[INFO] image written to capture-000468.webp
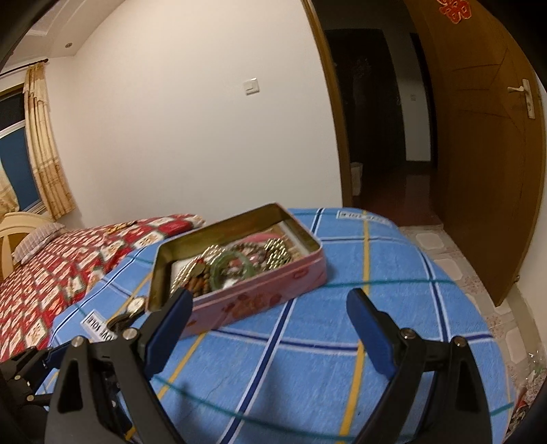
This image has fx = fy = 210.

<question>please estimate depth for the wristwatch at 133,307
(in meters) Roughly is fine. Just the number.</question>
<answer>0.24</answer>
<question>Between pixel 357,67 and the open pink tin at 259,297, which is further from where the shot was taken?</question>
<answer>pixel 357,67</answer>
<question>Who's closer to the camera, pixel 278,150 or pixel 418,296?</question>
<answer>pixel 418,296</answer>
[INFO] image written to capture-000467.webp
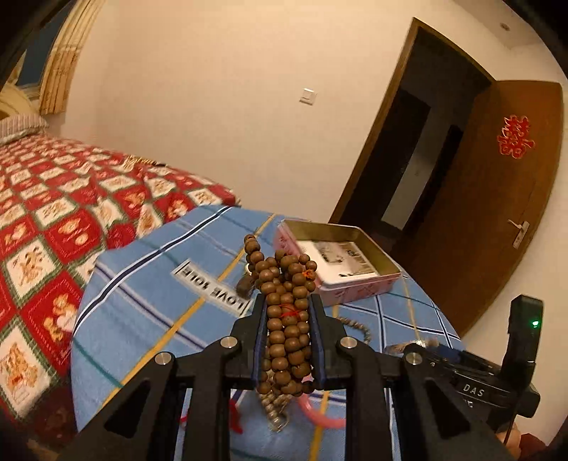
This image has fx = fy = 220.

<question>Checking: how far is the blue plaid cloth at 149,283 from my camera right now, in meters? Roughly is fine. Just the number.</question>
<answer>0.20</answer>
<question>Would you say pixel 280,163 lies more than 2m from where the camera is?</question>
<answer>no</answer>
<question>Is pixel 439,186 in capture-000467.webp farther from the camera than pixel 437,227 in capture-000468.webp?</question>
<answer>yes</answer>
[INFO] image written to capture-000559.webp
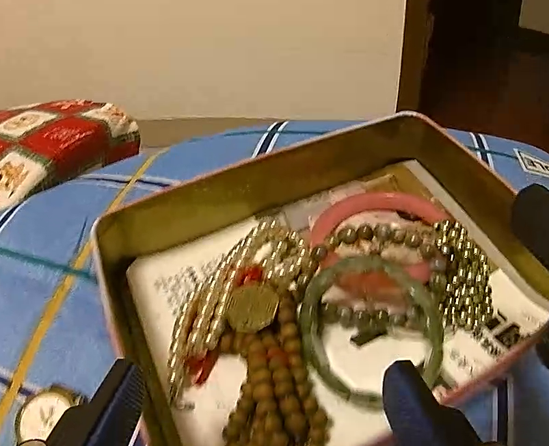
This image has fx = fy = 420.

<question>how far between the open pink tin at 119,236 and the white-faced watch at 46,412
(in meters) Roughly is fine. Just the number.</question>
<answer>0.10</answer>
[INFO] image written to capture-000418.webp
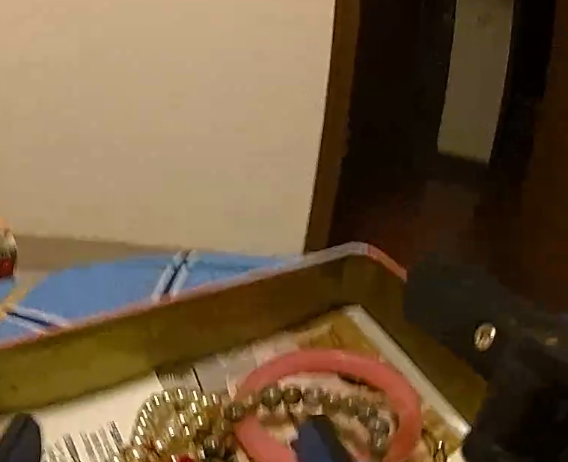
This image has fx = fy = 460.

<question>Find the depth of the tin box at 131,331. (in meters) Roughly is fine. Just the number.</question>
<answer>0.17</answer>
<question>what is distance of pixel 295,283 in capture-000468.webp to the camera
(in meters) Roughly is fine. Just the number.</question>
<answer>0.21</answer>
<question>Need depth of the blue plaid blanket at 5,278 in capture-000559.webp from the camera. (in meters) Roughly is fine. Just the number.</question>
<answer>0.22</answer>
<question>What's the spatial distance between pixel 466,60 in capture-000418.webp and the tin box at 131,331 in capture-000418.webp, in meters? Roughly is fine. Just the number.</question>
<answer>3.09</answer>
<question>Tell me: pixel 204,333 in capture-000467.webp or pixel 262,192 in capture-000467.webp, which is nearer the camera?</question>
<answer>pixel 204,333 in capture-000467.webp</answer>
